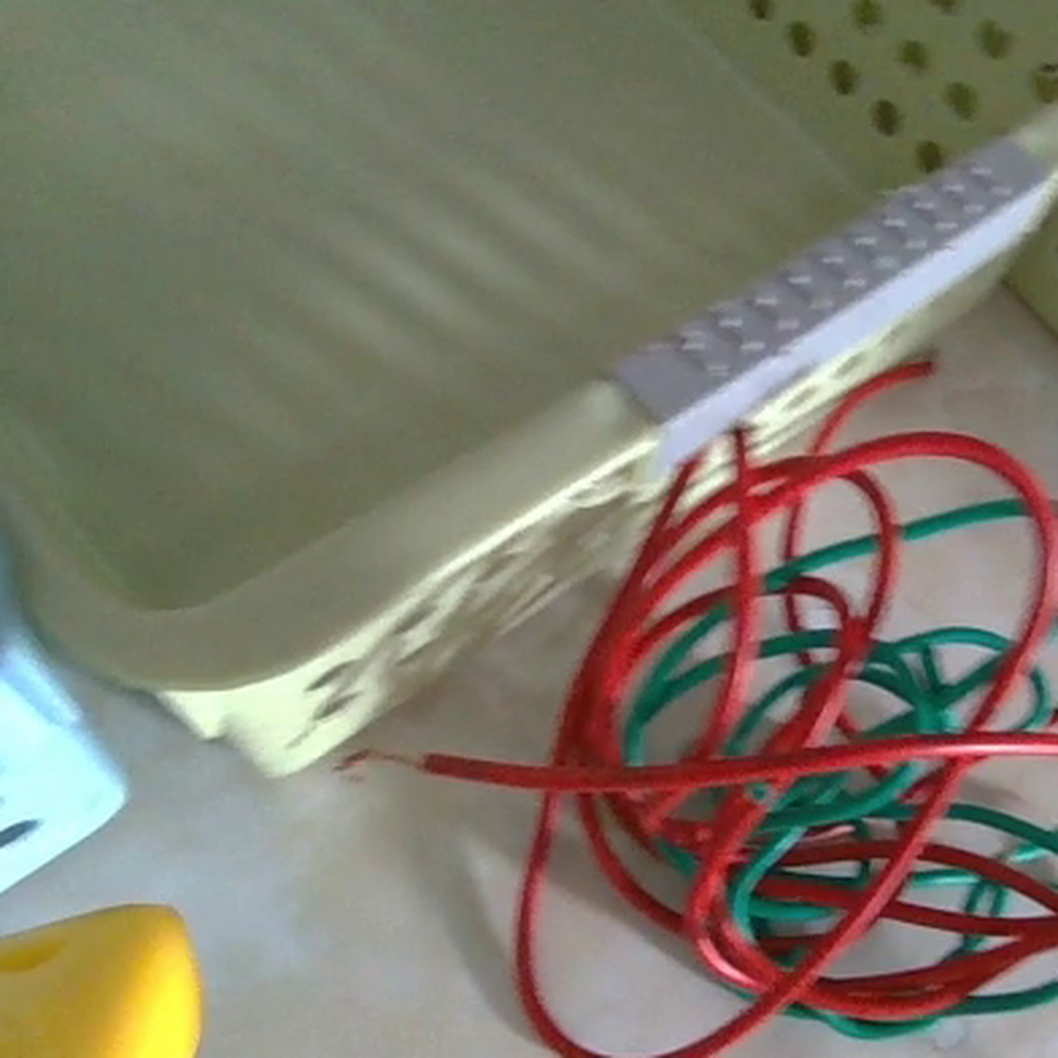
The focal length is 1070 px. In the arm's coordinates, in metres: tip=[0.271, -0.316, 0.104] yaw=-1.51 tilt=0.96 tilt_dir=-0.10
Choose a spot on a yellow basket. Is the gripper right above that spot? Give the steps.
Yellow basket: pixel (263, 241)
Where the gripper would land: (550, 1046)
Gap right in the image: about -0.071 m
Gap up in the image: about 0.154 m
Image right, in the arm's axes = (cos(yaw), sin(yaw)) = (cos(-1.51), sin(-1.51)) = (0.061, -0.998)
Image up, in the arm's axes = (-sin(yaw), cos(yaw)) = (0.998, 0.061)
Move = gap right * image right + gap up * image up = -0.071 * (0.061, -0.998) + 0.154 * (0.998, 0.061) = (0.149, 0.080) m
Goal = tip + move = (0.271, -0.316) + (0.149, 0.080) = (0.420, -0.236) m
Distance to move = sqrt(0.149^2 + 0.080^2) = 0.169 m
Lined up (within 0.02 m)? 0.169 >= 0.02, so no
